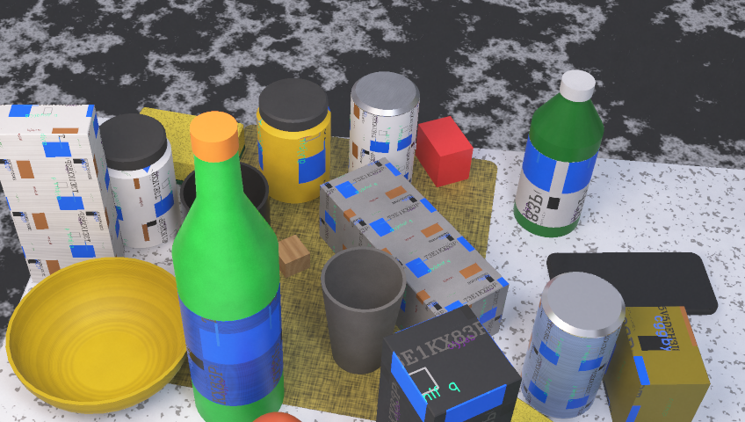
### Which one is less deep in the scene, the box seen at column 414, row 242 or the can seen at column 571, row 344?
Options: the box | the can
the can

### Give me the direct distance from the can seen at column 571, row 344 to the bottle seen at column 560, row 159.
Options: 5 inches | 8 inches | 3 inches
8 inches

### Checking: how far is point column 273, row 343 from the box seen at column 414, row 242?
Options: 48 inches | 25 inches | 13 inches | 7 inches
7 inches

